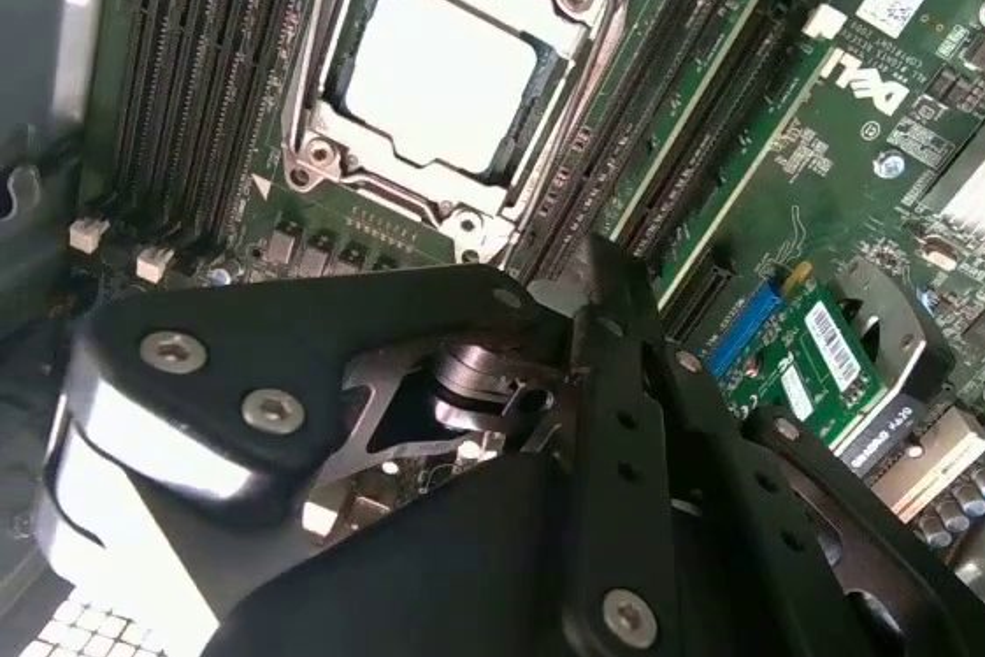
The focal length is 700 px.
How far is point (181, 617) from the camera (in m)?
0.068
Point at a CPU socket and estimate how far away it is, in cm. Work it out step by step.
Location: (459, 46)
Opposite edges: (299, 43), (582, 107)
Size in pixels = √((582 - 299)² + (107 - 43)²) = 290 px
True size ≈ 7.7 cm
Depth = focal length × true size / size in pixels = 700 × 7.7 / 290 = 18.6 cm
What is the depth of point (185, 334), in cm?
7.7
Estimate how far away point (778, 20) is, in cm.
16.9
